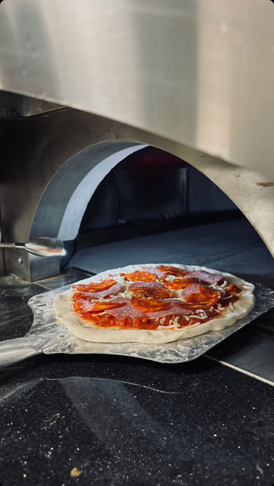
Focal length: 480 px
1. Depth reading at the uncooked pizza?
[A] 459mm
[B] 1226mm
[C] 280mm
[D] 750mm
[D] 750mm
2. What is the depth value of the pizza crust?
[A] 375mm
[B] 673mm
[B] 673mm
3. how long is the uncooked pizza
[A] 598mm
[B] 316mm
[B] 316mm
